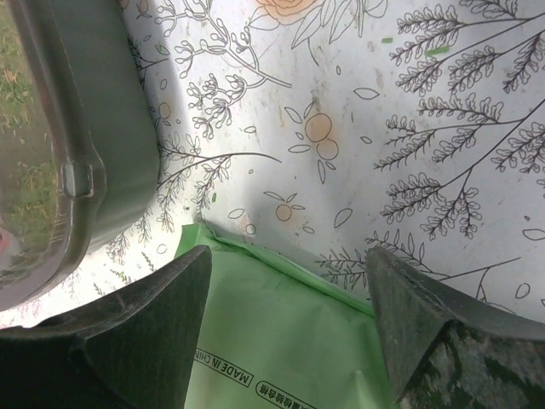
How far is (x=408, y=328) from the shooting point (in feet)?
0.317

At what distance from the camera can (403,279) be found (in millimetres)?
103

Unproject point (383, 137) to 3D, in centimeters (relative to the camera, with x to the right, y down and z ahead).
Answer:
(4.2, -2.5, 13.8)

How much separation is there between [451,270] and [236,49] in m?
0.131

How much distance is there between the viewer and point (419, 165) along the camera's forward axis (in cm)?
13.3

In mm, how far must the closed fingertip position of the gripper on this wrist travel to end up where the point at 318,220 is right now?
23

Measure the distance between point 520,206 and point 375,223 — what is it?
0.167 feet

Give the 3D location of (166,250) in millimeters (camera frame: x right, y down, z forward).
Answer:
(-63, 28, 224)

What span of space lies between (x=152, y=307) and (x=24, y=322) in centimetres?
36.6

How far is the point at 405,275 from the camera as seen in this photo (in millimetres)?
106

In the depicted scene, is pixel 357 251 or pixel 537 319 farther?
pixel 357 251

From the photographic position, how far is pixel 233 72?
0.564 ft

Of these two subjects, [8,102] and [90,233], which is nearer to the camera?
[8,102]

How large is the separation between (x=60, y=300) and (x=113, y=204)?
0.195 m

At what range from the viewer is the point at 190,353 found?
0.122m

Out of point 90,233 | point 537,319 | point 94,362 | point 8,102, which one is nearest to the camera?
point 94,362

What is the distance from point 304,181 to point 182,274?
0.071m

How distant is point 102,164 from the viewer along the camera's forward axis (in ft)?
0.505

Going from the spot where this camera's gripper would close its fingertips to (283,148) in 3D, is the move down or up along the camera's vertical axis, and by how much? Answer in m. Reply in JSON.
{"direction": "up", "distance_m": 0.045}

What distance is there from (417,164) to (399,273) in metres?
0.047

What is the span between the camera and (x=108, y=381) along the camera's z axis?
69 millimetres

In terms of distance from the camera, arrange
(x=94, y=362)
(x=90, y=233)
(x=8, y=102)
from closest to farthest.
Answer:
(x=94, y=362)
(x=8, y=102)
(x=90, y=233)

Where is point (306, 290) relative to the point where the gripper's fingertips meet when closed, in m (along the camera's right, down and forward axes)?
(0.007, 0.016, 0.003)

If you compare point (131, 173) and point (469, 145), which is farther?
point (131, 173)

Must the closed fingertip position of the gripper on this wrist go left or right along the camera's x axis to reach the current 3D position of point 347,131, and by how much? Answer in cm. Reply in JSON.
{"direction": "right", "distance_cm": 2.4}

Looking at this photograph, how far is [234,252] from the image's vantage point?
177 millimetres

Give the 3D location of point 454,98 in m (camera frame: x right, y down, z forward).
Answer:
(0.062, -0.036, 0.122)
